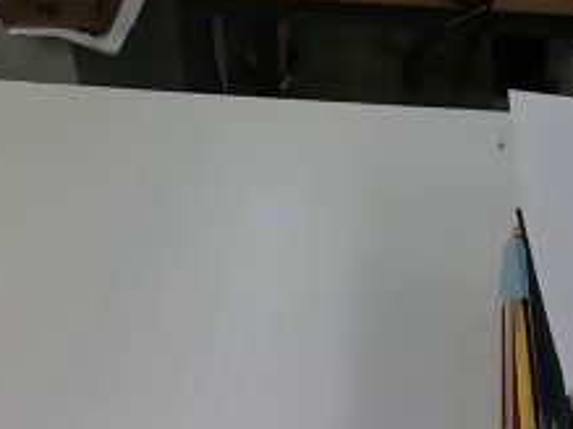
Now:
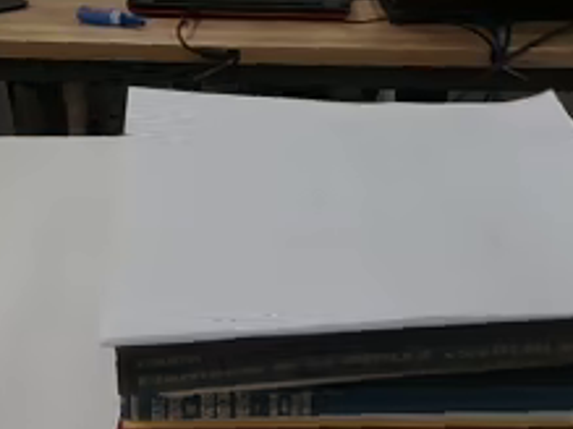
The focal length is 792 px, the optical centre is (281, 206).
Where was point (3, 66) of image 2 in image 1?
[252, 3]
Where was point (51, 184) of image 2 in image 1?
[364, 159]
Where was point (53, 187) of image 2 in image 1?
[367, 162]
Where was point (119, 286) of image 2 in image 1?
[568, 333]
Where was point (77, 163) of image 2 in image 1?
[385, 137]
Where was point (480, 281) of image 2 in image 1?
out of view
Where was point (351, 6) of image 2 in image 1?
out of view
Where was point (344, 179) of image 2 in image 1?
out of view
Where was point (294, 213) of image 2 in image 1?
out of view
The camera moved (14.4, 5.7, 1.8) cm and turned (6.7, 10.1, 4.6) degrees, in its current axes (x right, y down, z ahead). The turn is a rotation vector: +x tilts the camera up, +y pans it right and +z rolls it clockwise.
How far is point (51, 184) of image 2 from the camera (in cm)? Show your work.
Same point in image 1: (364, 159)
Lens distortion: small
Without the rotation = (364, 159) rotated by (-6.7, -10.1, -4.6) degrees = (224, 251)
Disparity in x = 224 - 51 = 173 px
Pixels from centre = 224 - 281 = -57 px
Depth = (focal length * move right - pixels from centre * move ahead) / disparity = (792 * 14.4 - (-57) * 1.8) / 173 = (11404.8 - (-102.6)) / 173 = 11507.4 / 173 = 66.5 cm
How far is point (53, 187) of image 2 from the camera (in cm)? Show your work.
Same point in image 1: (367, 162)
Lens distortion: small
Without the rotation = (367, 162) rotated by (-6.7, -10.1, -4.6) degrees = (227, 254)
Disparity in x = 227 - 53 = 174 px
Pixels from centre = 227 - 281 = -54 px
Depth = (focal length * move right - pixels from centre * move ahead) / disparity = (792 * 14.4 - (-54) * 1.8) / 174 = (11404.8 - (-97.2)) / 174 = 11502 / 174 = 66.1 cm
